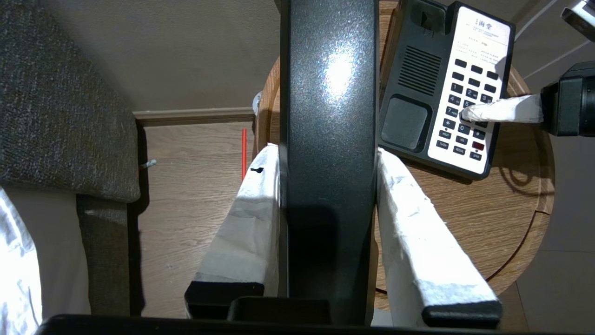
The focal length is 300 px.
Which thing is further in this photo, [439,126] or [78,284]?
[78,284]

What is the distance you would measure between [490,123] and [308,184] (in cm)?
34.9

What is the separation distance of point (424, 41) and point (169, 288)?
2.800 feet

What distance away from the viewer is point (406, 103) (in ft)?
1.129

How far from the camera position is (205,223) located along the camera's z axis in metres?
0.897

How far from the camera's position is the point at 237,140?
0.990 m

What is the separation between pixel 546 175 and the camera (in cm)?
39.6

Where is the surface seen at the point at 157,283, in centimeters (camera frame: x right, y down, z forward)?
(-39.8, 31.0, 83.7)

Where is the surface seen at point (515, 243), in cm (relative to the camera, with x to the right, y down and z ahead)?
(27.0, 8.8, 37.1)

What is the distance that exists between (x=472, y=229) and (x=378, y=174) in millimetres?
341

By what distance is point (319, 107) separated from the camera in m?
0.088

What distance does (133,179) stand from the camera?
2.381ft

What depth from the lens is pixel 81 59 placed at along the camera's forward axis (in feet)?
1.701

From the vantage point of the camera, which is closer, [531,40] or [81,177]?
[81,177]

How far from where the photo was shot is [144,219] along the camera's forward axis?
87.3 centimetres

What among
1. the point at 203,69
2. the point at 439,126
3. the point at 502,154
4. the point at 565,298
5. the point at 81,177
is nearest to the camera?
the point at 439,126

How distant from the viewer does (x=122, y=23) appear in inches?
20.18

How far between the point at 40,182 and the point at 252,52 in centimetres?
44.4

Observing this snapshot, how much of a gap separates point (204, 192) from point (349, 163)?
2.921 ft

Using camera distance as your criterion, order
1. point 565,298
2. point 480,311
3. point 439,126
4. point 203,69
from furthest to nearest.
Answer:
point 565,298 > point 203,69 > point 439,126 > point 480,311

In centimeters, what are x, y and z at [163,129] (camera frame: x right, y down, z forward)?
(-43.5, -13.8, 95.9)

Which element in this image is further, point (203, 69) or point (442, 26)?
point (203, 69)

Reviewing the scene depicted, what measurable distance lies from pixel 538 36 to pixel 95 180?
97.6 cm
